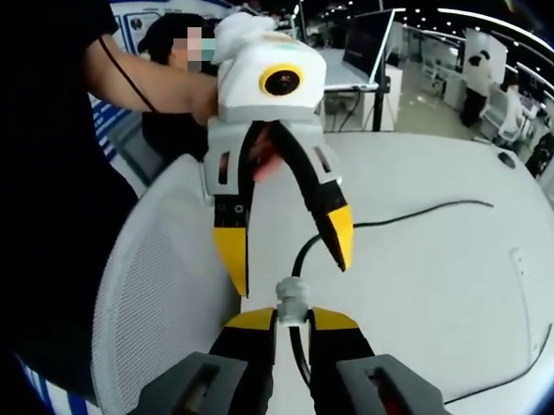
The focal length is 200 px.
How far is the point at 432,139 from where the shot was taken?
46.5 centimetres

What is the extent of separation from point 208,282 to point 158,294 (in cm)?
8.8

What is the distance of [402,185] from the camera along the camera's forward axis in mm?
364

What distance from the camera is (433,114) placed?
201.2 cm

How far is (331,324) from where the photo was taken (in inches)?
3.21

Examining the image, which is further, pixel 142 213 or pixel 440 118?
pixel 440 118

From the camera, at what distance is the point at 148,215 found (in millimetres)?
233

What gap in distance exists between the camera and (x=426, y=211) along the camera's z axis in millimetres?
310

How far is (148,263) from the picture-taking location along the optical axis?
0.219m

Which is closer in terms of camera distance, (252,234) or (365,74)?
(252,234)

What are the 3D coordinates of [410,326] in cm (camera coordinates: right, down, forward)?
(18.5, 16.6, 19.4)

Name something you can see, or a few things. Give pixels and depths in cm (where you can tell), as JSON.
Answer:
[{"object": "gland", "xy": [291, 300], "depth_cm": 10.7}, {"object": "cable", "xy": [399, 218]}]

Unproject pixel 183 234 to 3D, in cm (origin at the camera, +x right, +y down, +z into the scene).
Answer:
(-14.4, 4.1, 27.9)

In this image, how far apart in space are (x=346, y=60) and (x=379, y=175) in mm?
510

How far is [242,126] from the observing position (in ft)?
0.461

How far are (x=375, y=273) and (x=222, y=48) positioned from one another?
1.055 feet

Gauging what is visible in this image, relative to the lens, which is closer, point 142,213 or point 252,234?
point 142,213

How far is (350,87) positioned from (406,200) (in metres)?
0.316
